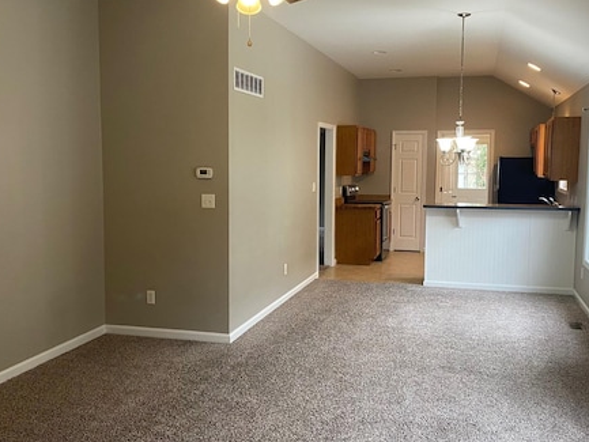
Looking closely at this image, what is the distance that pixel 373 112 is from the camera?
9.88m

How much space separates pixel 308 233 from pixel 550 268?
280 cm

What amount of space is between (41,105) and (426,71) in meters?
6.16

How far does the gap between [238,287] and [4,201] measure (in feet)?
6.35

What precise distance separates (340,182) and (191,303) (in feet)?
14.8

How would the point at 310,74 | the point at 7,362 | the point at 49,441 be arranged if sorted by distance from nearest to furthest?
the point at 49,441
the point at 7,362
the point at 310,74

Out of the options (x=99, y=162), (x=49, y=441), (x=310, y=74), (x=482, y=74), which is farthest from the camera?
(x=482, y=74)

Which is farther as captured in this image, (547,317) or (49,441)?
(547,317)

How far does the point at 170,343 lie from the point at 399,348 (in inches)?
72.4

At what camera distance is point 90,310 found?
4872 mm

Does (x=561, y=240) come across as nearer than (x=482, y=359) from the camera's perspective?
No

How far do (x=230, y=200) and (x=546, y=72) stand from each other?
437 centimetres

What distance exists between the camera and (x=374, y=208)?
8.48m

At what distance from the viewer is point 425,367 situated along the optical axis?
168 inches

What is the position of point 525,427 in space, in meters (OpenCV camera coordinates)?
(1.28, 1.14, 3.31)

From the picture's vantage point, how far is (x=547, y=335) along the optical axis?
515cm

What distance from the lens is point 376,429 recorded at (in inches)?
129

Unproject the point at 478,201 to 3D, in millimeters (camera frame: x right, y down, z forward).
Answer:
(2959, -306, 9682)

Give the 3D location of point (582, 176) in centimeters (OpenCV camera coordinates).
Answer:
(302, -47, 630)

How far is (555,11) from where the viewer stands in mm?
4424

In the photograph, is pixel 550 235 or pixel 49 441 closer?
pixel 49 441

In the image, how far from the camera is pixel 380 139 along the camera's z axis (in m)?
9.91

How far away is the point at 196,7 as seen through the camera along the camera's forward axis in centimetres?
466
